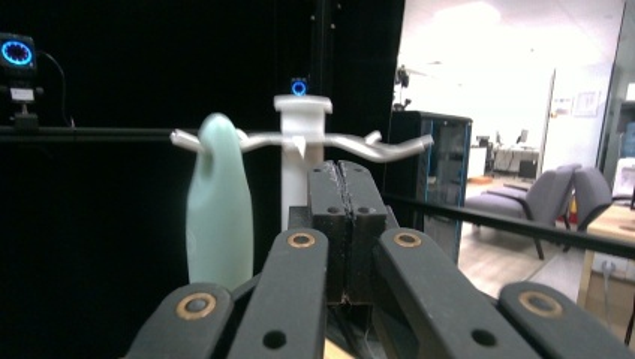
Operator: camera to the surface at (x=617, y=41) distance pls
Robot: ~324.7 cm
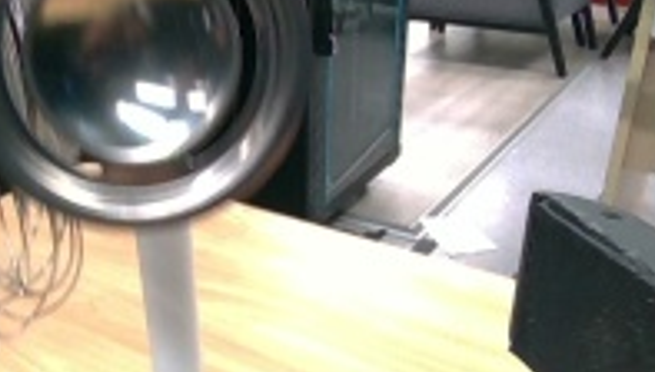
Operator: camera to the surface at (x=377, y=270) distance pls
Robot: ~54.6 cm
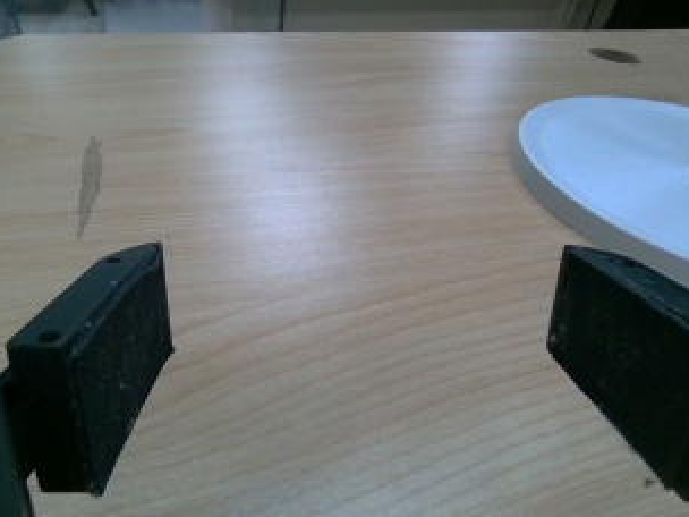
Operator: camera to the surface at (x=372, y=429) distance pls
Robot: ~14.4 cm
